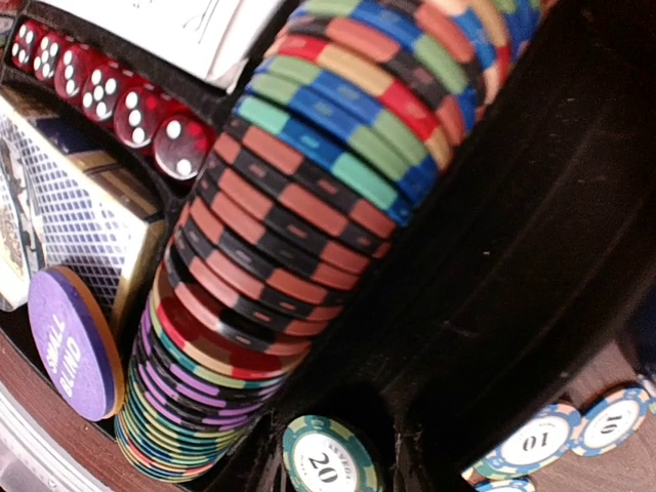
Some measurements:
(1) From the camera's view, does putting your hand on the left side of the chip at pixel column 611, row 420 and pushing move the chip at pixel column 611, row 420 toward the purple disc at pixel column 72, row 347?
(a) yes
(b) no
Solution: (b) no
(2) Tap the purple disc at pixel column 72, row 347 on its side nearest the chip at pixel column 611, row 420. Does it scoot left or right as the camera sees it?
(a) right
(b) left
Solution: (b) left
